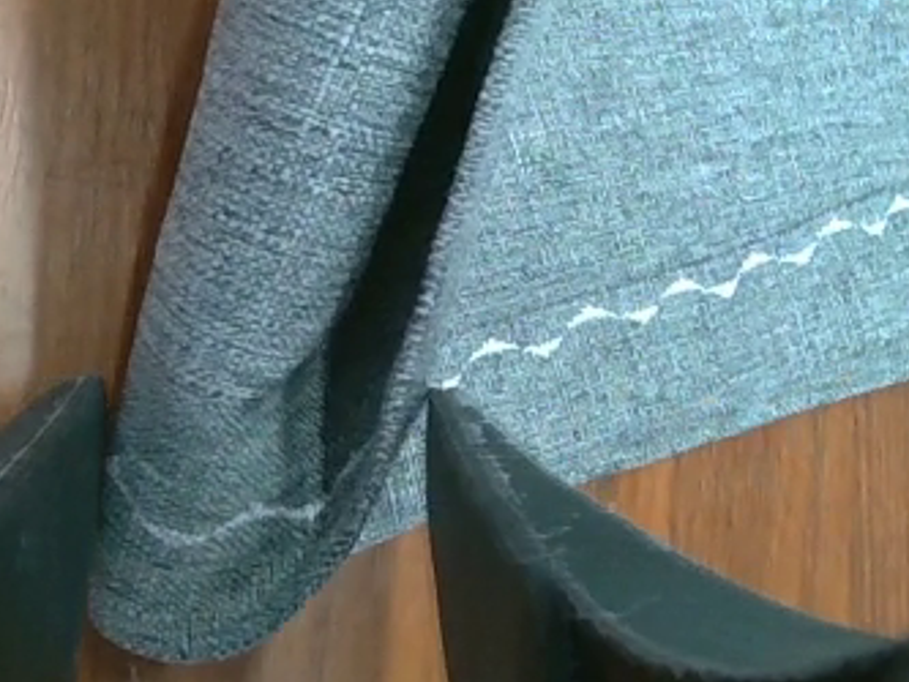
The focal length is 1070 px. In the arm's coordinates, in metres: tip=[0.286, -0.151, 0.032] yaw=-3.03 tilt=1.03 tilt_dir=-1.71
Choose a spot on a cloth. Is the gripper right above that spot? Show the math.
Cloth: at (618, 121)
Where the gripper would land: (264, 413)
Error right in the picture ~ 0.081 m
Error up in the picture ~ 0.054 m
Picture right, in the arm's axes = (cos(yaw), sin(yaw)) = (cos(-3.03), sin(-3.03)) = (-0.994, -0.111)
Picture up, in the arm's axes = (-sin(yaw), cos(yaw)) = (0.111, -0.994)
Move = error right * picture right + error up * picture up = 0.081 * (-0.994, -0.111) + 0.054 * (0.111, -0.994) = (-0.075, -0.063) m
Target = tip + move = (0.286, -0.151) + (-0.075, -0.063) = (0.211, -0.214) m
Distance to move = sqrt((-0.075)**2 + (-0.063)**2) = 0.098 m
Lined up (within 0.02 m)? 0.098 >= 0.02, so no
